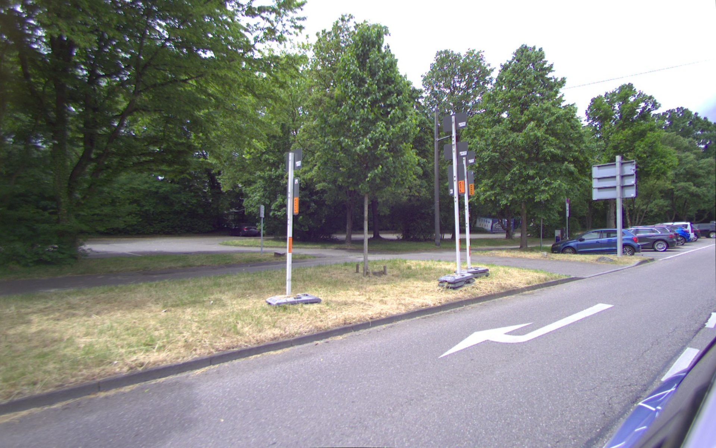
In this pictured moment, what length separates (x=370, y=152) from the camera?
9.19 m

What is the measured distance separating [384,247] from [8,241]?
1610cm

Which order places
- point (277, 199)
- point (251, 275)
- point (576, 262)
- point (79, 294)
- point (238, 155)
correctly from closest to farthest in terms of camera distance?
point (79, 294) < point (251, 275) < point (576, 262) < point (277, 199) < point (238, 155)

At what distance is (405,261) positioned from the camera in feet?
44.5

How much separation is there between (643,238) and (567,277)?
16.1 meters

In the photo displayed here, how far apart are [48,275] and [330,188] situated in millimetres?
12506

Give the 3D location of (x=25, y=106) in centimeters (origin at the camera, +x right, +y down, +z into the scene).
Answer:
(-959, -319, 1083)

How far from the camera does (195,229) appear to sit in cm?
3918

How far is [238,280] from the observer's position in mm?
8829

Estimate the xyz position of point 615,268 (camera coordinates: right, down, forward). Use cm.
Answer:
(883, 159, 1248)

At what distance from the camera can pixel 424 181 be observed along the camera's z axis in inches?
1009

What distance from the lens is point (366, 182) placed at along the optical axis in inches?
361

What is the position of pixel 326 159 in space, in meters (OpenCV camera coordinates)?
(-0.79, -1.70, 10.85)

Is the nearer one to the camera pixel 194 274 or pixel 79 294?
pixel 79 294

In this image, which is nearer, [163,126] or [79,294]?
[79,294]

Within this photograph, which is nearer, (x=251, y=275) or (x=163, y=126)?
(x=251, y=275)

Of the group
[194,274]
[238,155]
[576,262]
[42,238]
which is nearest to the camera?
[194,274]

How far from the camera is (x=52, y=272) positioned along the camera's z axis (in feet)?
34.1

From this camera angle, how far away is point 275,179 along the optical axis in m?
23.8

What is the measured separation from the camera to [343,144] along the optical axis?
909 cm

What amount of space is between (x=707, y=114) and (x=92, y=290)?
283 feet

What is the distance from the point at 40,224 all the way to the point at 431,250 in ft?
55.4

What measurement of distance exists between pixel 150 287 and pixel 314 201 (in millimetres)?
19427
